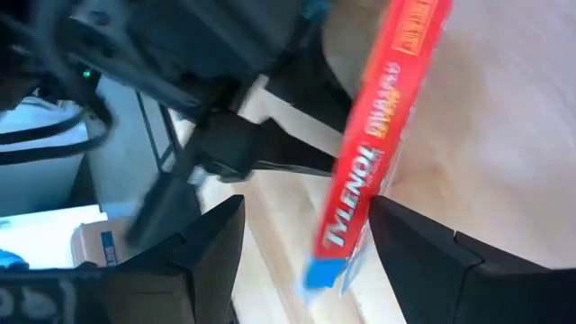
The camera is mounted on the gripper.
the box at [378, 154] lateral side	right
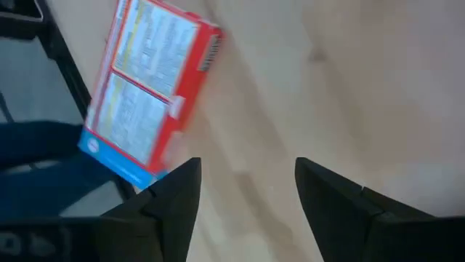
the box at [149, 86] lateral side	left
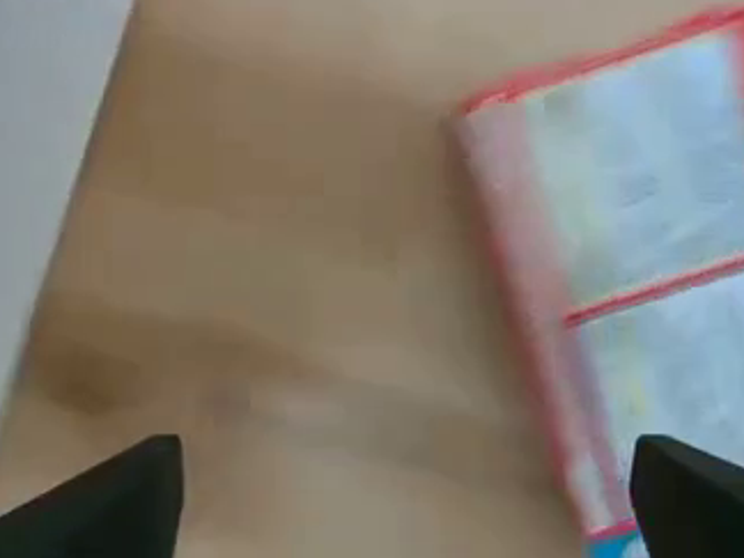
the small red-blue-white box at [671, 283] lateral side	right
